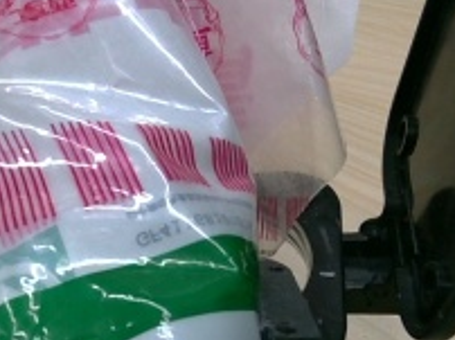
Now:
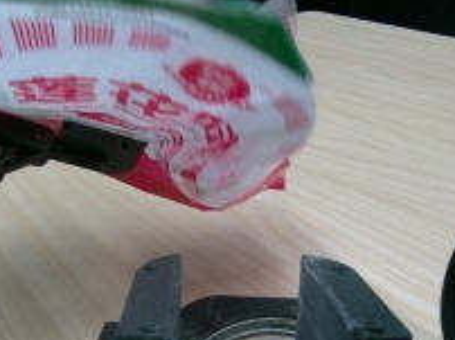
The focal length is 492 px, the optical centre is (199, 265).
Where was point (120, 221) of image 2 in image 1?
hidden
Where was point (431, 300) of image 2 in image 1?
hidden
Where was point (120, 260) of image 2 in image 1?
hidden
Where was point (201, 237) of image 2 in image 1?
hidden
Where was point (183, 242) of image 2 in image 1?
hidden
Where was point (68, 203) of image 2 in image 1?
hidden
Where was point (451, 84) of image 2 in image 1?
out of view
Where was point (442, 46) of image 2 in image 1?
out of view
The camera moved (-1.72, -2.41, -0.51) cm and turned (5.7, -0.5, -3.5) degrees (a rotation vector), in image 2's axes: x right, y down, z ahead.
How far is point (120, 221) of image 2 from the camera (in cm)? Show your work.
Match in image 1: hidden, so can't triangulate
Estimated depth ≈ 35.2 cm
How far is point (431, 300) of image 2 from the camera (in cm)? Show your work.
Match in image 1: hidden, so can't triangulate
Estimated depth ≈ 26.0 cm
